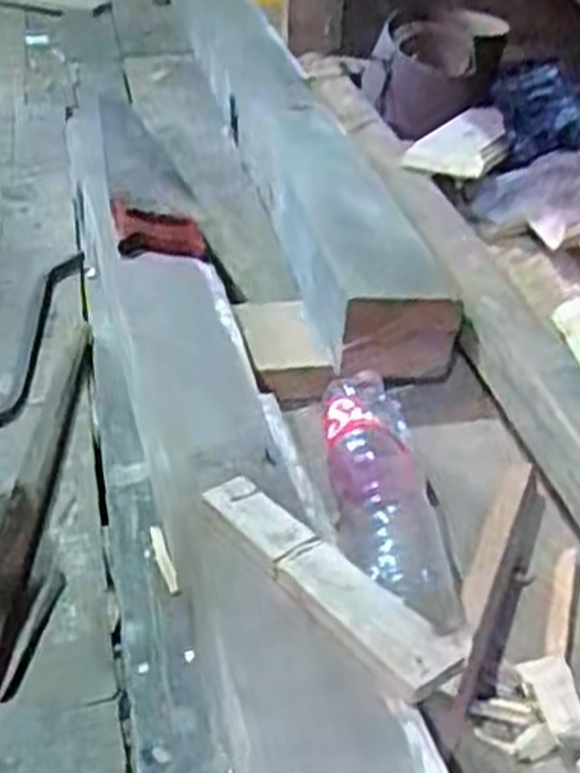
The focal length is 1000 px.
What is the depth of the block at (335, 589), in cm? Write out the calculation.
Opposite edges: (201, 496), (454, 675)
Actual size ≈ 22.3 cm
Size in pixels = √((454 − 201)² + (675 − 496)²) = 310 px
Depth = focal length × actual size / size in pixels = 1000 × 22.3 / 310 = 71.9 cm
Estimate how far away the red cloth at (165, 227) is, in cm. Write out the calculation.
Opposite edges: (115, 227), (202, 232)
Actual size ≈ 10.1 cm
Size in pixels = √((202 − 115)² + (232 − 227)²) = 87 px
Depth = focal length × actual size / size in pixels = 1000 × 10.1 / 87 = 116.1 cm
